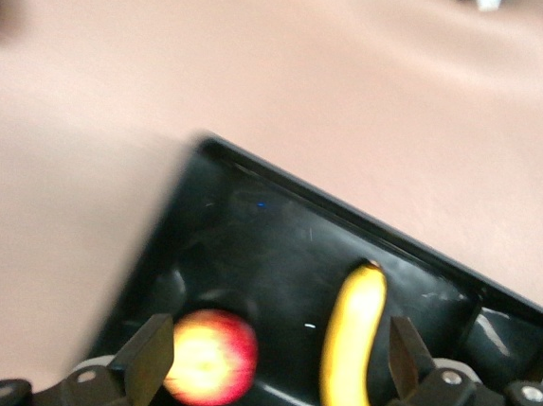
Q1. Say the move that gets the fingers lined up with the apple seen at (213, 357).
A1. Left 0.062 m / down 0.077 m.

Q2. How far away along the pointing direction is the apple seen at (213, 357) from the gripper fingertips?
A2. ~0.121 m.

